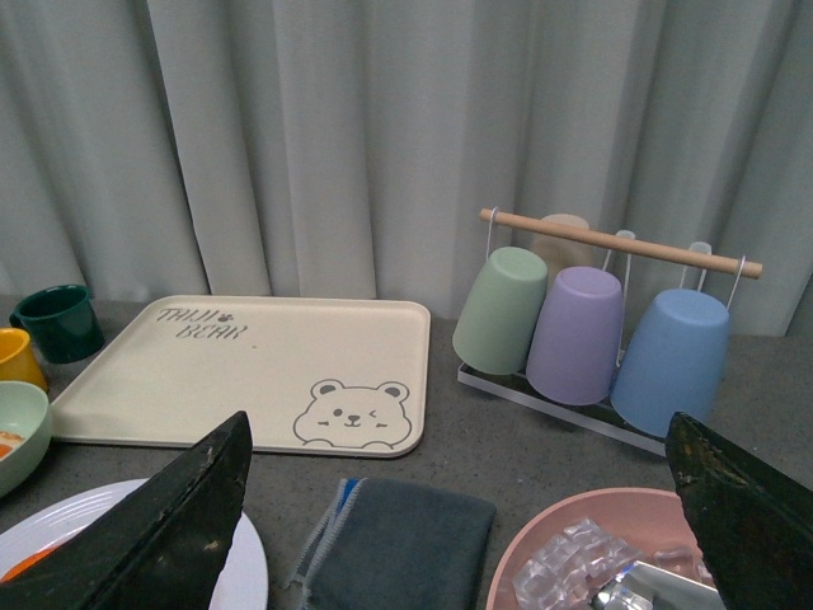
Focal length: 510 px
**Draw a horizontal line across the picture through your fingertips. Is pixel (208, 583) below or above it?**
below

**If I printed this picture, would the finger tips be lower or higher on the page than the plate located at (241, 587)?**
higher

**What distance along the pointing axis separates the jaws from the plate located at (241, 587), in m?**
0.127

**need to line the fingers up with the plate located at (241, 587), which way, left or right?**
left

